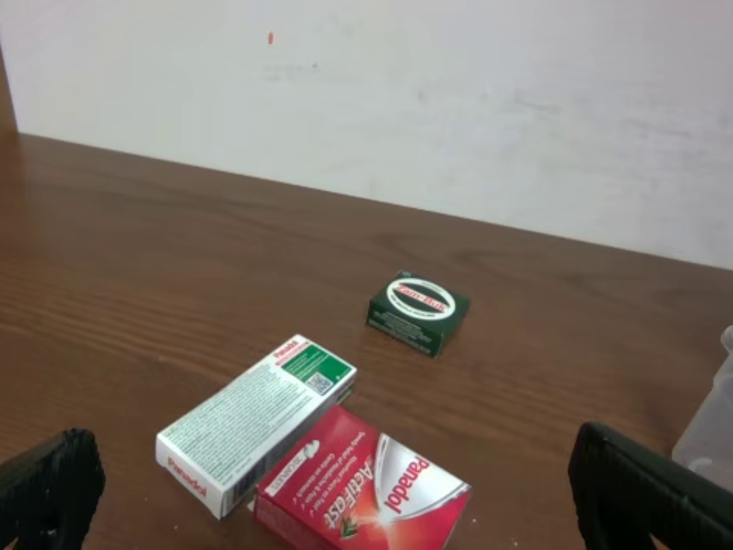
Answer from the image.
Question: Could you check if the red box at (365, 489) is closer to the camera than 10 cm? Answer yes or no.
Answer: no

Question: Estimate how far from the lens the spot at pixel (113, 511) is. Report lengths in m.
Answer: I'd estimate 0.240 m.

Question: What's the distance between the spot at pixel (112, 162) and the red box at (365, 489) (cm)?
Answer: Straight line: 54.4 cm.

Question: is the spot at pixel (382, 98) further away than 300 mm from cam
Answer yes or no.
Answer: yes

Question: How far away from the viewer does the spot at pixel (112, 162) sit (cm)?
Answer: Somewhere near 60.5 cm.

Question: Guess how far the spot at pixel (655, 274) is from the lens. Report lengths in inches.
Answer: Roughly 22.3 in from the viewpoint.

